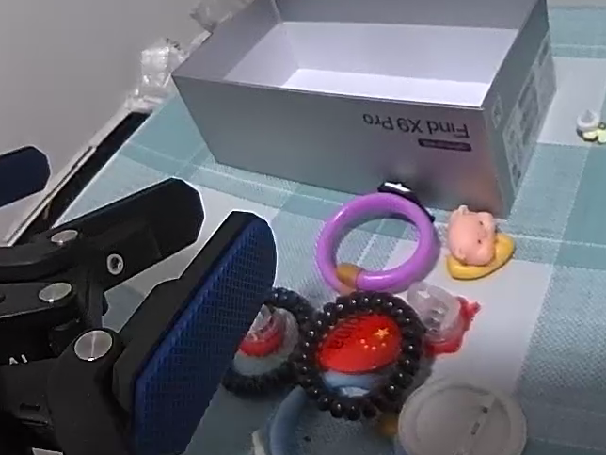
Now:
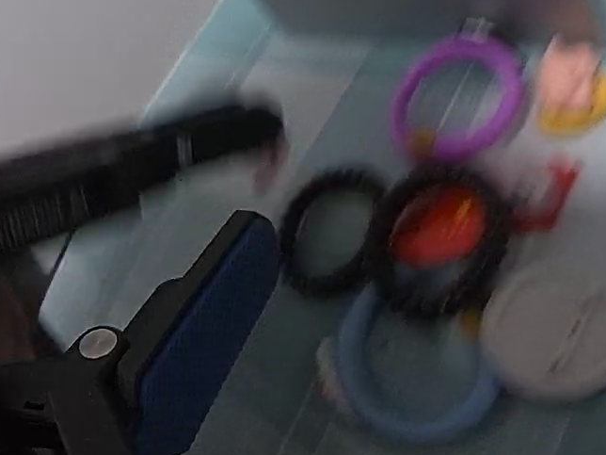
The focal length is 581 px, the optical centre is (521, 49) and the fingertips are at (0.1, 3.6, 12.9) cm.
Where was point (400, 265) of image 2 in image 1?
[325, 373]
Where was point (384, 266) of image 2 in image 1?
[311, 373]
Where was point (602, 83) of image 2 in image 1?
[502, 237]
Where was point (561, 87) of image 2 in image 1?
[467, 239]
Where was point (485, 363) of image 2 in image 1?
[399, 454]
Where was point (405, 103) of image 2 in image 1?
[331, 240]
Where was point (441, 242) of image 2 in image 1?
[363, 356]
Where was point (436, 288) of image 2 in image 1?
[357, 393]
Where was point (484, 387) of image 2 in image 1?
out of view
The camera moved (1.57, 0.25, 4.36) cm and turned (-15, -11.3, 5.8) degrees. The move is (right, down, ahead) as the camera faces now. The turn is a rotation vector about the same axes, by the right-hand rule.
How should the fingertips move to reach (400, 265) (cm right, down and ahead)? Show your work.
In image 1: (325, 373)
Lens distortion: too large to triangulate
Depth by eye ≈ 17.2 cm
Right of the camera ≈ -3.8 cm
Down from the camera ≈ 6.8 cm
Offset = (right, down, depth) - fingertips = (-3.8, 6.8, 17.2) - (0.1, 3.6, 12.9) = (-3.9, 3.2, 4.3) cm
If I closed now, would that point be between the fingertips? no
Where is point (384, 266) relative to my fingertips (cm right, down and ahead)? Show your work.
In image 1: (311, 373)
Lens distortion: too large to triangulate
Depth by eye ≈ 16.9 cm
Right of the camera ≈ -4.3 cm
Down from the camera ≈ 6.7 cm
Offset = (right, down, depth) - fingertips = (-4.3, 6.7, 16.9) - (0.1, 3.6, 12.9) = (-4.4, 3.1, 4.0) cm
If I closed now, would that point be between the fingertips? no
